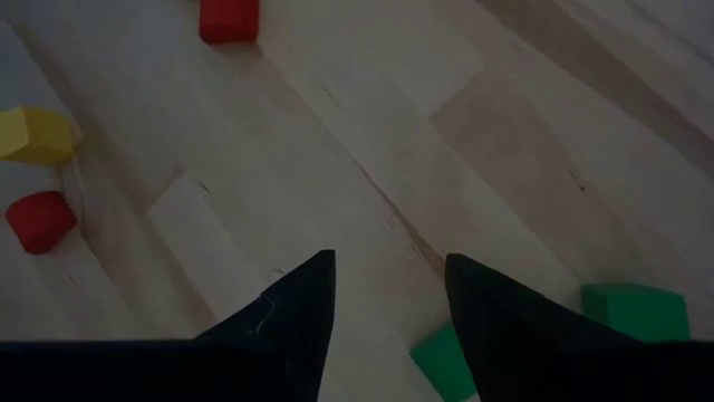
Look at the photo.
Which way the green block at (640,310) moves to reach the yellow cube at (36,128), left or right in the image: left.
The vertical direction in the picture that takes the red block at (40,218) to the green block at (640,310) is down.
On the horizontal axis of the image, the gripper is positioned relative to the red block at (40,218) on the right.
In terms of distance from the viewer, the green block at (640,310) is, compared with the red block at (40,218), closer.
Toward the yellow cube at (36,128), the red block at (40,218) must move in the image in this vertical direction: up.
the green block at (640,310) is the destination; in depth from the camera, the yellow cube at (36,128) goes closer
